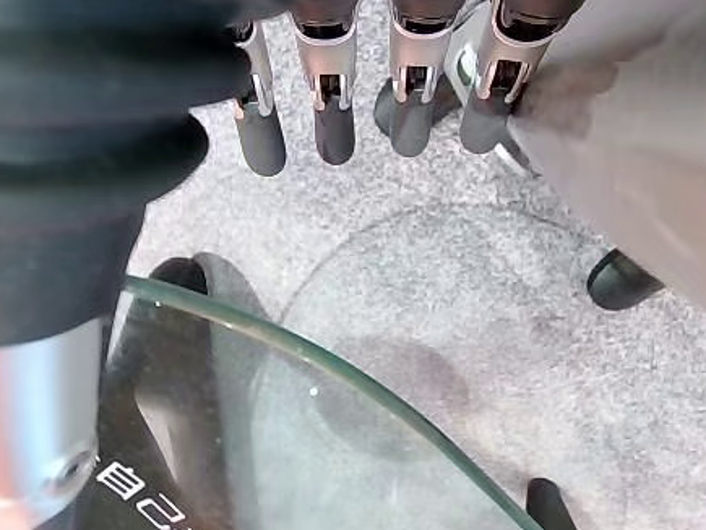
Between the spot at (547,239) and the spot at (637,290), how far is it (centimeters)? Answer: About 11.3 cm.
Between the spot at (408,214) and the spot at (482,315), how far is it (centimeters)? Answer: About 16.5 cm.
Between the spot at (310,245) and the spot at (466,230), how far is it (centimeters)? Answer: About 19.4 cm.
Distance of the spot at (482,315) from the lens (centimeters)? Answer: About 65.2 cm.
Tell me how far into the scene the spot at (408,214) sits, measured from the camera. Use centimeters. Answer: About 61.0 cm.
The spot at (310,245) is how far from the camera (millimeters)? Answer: About 651 mm.
